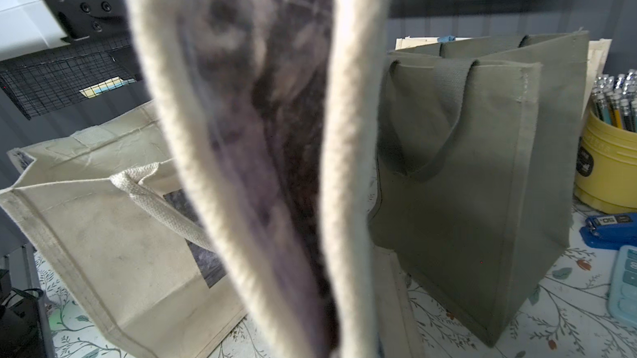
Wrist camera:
Q: What left-right shift would put the TCP in line with the canvas bag at (97, 203)?
A: 22 cm to the left
B: 22 cm to the right
A: A
Q: right shift needed to reach the handle at (130, 180)?
A: Yes
B: No
A: B
